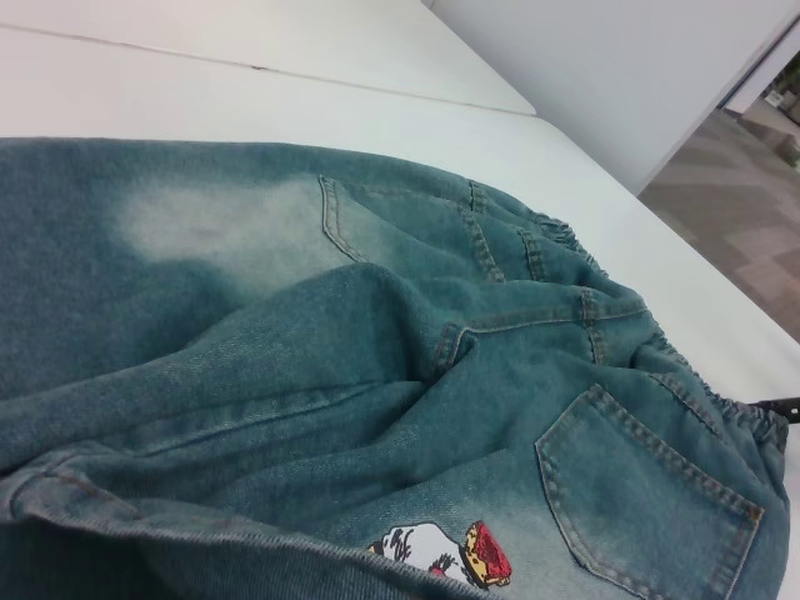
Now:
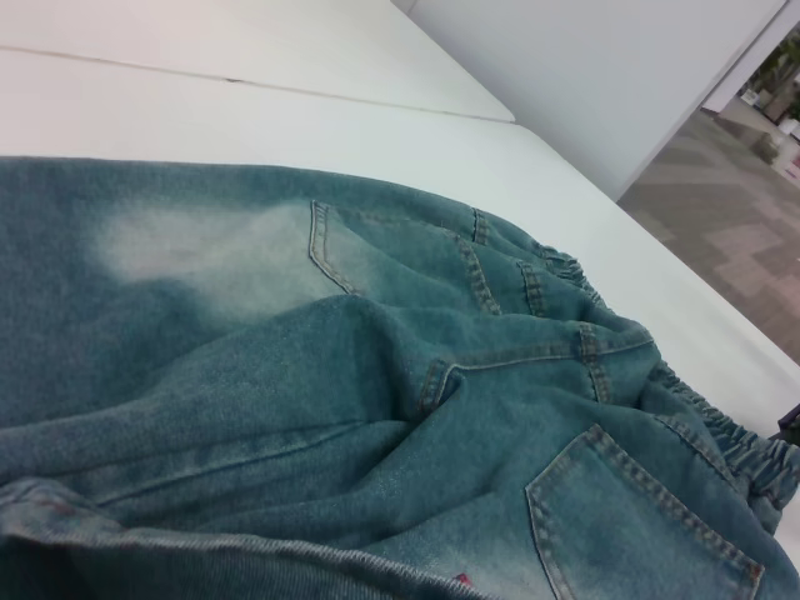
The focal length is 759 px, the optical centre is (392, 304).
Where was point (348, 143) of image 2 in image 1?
[348, 120]
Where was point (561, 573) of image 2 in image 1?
[571, 521]
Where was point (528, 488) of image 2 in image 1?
[537, 443]
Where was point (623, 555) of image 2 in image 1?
[627, 503]
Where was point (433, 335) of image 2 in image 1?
[441, 301]
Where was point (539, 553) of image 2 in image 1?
[549, 503]
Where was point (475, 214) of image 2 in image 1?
[471, 184]
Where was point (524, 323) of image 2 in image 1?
[526, 289]
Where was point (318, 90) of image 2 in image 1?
[315, 69]
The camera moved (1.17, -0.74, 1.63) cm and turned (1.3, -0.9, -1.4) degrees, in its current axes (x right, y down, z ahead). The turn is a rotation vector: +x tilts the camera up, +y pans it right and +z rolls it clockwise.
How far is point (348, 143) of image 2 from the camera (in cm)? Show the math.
Match in image 1: (348, 120)
Lens distortion: small
Without the rotation = (348, 120) rotated by (-1.3, 0.9, 1.4) degrees = (364, 137)
Parallax in x = 364 - 348 = 16 px
Pixels from centre = 364 - 392 = -28 px
Depth = (focal length × move right - pixels from centre × move ahead) / parallax = (759 × 1.17 - (-28) × 1.63) / 16 = (888.03 - (-45.64)) / 16 = 933.67 / 16 = 58.4 cm
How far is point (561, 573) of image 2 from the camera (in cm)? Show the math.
Match in image 1: (571, 521)
Lens distortion: small
Without the rotation = (571, 521) rotated by (-1.3, 0.9, 1.4) degrees = (579, 545)
Parallax in y = 545 - 573 = -28 px
Pixels from centre = 545 - 304 = 241 px
Depth = (focal length × move down - pixels from centre × move ahead) / parallax = (759 × (-0.74) - 241 × 1.63) / (-28) = (-561.66 - 392.83) / (-28) = -954.49 / (-28) = 34.1 cm
